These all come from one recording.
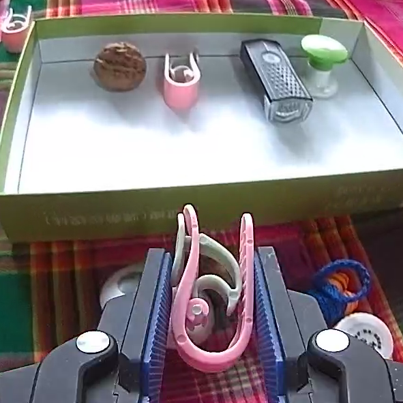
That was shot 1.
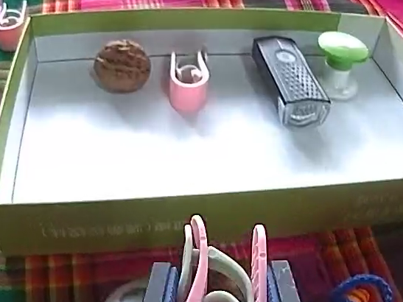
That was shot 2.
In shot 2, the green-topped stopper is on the right.
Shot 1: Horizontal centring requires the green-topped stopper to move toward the left.
